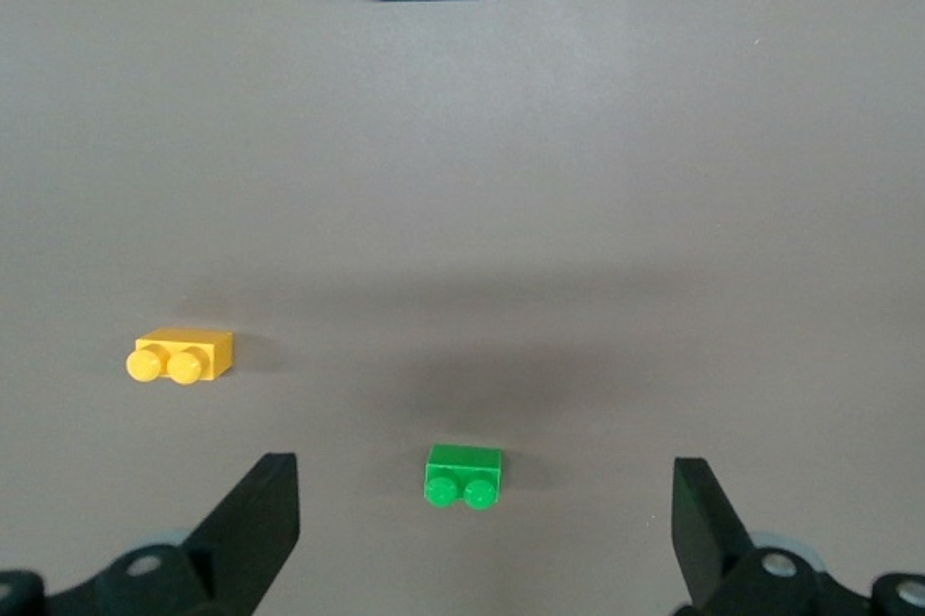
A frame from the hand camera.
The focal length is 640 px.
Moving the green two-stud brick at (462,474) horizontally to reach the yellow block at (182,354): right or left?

Left.

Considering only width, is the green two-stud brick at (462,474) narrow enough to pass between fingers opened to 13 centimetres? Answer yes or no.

Yes.

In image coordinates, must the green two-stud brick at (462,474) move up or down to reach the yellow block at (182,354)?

Up.

